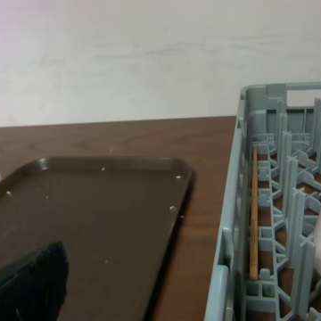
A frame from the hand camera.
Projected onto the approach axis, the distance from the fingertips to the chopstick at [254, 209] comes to 20.7 centimetres.
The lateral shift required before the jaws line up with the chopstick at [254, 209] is 5.7 centimetres to the right.
